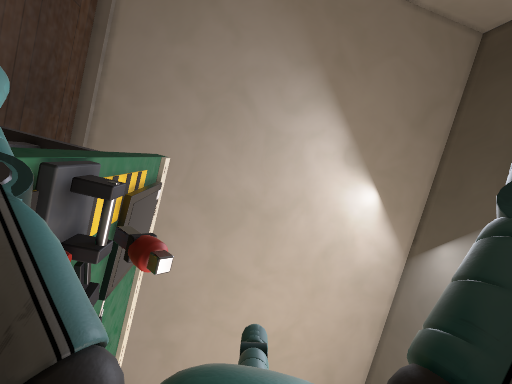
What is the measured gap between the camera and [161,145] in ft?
5.708

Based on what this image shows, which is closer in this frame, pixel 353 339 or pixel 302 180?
pixel 302 180

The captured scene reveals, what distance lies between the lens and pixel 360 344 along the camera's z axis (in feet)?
7.117

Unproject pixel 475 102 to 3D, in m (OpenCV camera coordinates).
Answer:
(1.589, -0.648, 1.867)

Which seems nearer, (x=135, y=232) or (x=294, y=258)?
(x=135, y=232)

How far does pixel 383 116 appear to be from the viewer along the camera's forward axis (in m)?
1.926

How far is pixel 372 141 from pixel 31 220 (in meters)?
2.135

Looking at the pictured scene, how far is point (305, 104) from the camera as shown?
6.020ft

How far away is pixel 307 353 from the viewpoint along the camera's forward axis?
2.111 meters

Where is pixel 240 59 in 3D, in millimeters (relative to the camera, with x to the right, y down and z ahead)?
(-104, -891, 1735)

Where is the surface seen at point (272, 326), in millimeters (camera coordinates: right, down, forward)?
(130, 1061, 2035)

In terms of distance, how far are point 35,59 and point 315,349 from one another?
260.2 centimetres

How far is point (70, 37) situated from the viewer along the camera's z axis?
1392 mm

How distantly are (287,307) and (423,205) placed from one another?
53.56 inches

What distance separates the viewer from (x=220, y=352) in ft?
6.574

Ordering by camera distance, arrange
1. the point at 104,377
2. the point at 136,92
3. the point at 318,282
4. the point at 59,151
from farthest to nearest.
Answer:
1. the point at 318,282
2. the point at 136,92
3. the point at 59,151
4. the point at 104,377

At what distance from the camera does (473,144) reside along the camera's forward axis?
1.802 metres

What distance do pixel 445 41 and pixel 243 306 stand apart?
2499mm

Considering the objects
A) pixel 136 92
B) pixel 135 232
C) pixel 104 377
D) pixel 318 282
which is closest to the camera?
pixel 104 377

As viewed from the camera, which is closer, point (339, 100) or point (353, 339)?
point (339, 100)

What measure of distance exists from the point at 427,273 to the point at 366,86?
1.445 metres

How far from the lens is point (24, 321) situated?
1.76 inches

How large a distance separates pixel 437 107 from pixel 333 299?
169.9cm
